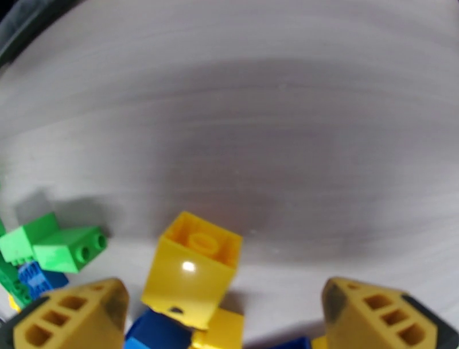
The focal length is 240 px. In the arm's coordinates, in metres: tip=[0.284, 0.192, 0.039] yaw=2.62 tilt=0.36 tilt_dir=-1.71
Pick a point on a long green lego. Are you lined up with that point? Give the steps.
Long green lego: pixel (66, 251)
Where the gripper would land: (239, 266)
Offset right in the picture ≈ -0.083 m
Offset up in the picture ≈ 0.011 m
Picture right, in the arm's axes = (cos(yaw), sin(yaw)) = (cos(2.62), sin(2.62)) = (-0.867, 0.498)
Picture up, in the arm's axes = (-sin(yaw), cos(yaw)) = (-0.498, -0.867)
Move = offset right · picture right + offset up · picture up = -0.083 · (-0.867, 0.498) + 0.011 · (-0.498, -0.867) = (0.066, -0.051) m
New position = tip + move = (0.284, 0.192) + (0.066, -0.051) = (0.350, 0.141) m
Distance to move = √(0.066² + (-0.051)²) = 0.083 m
Lined up (within 0.02 m)? 0.083 ≥ 0.02, so no
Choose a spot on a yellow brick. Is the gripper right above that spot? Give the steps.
Yellow brick: pixel (197, 257)
Where the gripper would land: (239, 266)
Offset right in the picture ≈ -0.012 m
Offset up in the picture ≈ 0.019 m
Picture right, in the arm's axes = (cos(yaw), sin(yaw)) = (cos(2.62), sin(2.62)) = (-0.867, 0.498)
Picture up, in the arm's axes = (-sin(yaw), cos(yaw)) = (-0.498, -0.867)
Move = offset right · picture right + offset up · picture up = -0.012 · (-0.867, 0.498) + 0.019 · (-0.498, -0.867) = (0.001, -0.022) m
New position = tip + move = (0.284, 0.192) + (0.001, -0.022) = (0.285, 0.170) m
Distance to move = √(0.001² + (-0.022)²) = 0.022 m
Lined up (within 0.02 m)? 0.022 ≥ 0.02, so no
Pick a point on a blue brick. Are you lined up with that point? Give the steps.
Blue brick: pixel (154, 331)
Where the gripper would land: (239, 266)
Offset right in the picture ≈ -0.047 m
Offset up in the picture ≈ -0.044 m
Picture right, in the arm's axes = (cos(yaw), sin(yaw)) = (cos(2.62), sin(2.62)) = (-0.867, 0.498)
Picture up, in the arm's axes = (-sin(yaw), cos(yaw)) = (-0.498, -0.867)
Move = offset right · picture right + offset up · picture up = -0.047 · (-0.867, 0.498) + (-0.044) · (-0.498, -0.867) = (0.063, 0.015) m
New position = tip + move = (0.284, 0.192) + (0.063, 0.015) = (0.347, 0.207) m
Distance to move = √(0.063² + 0.015²) = 0.065 m
Lined up (within 0.02 m)? 0.065 ≥ 0.02, so no
